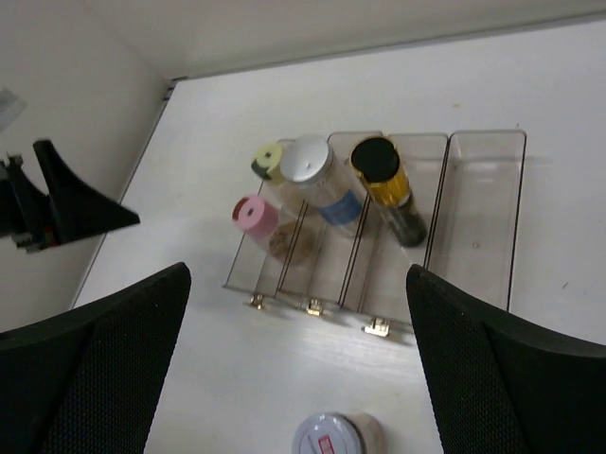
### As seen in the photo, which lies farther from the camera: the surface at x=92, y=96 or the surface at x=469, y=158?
The surface at x=92, y=96

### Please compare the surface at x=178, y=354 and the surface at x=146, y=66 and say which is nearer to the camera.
The surface at x=178, y=354

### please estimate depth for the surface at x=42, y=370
6.8 centimetres

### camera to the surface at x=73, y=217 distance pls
35.8 centimetres

